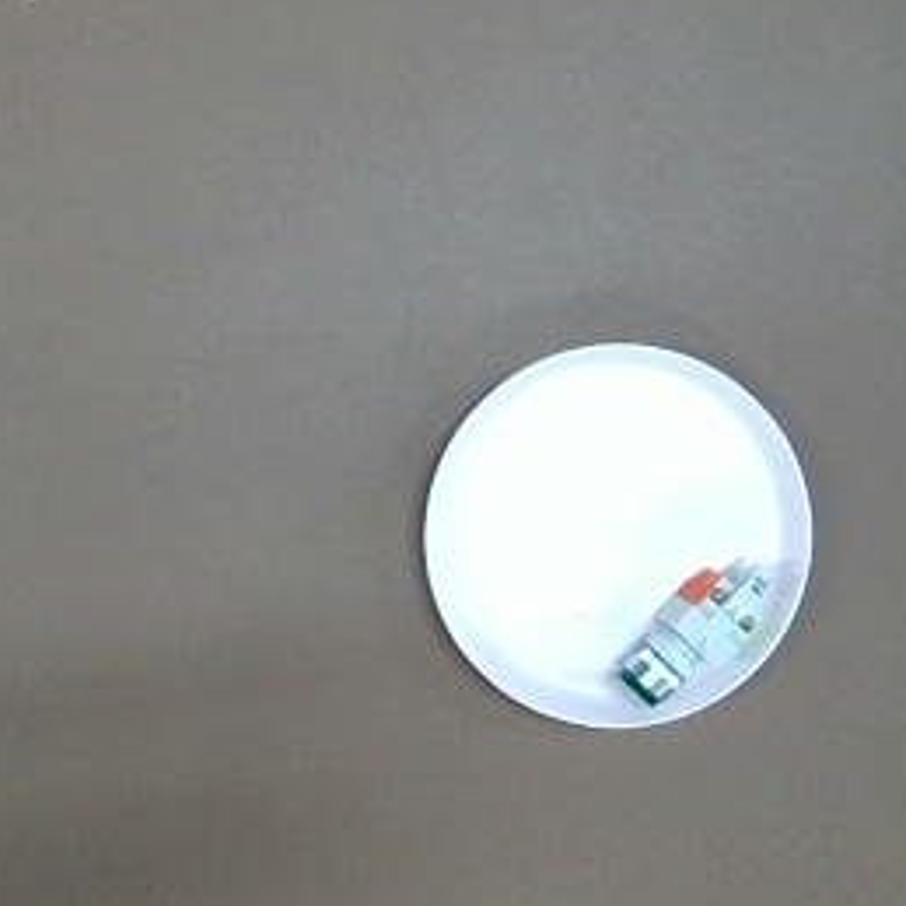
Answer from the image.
**How wide is the white plate at (620, 466), so I know how far to open the claw?**
18.4cm, roughly.

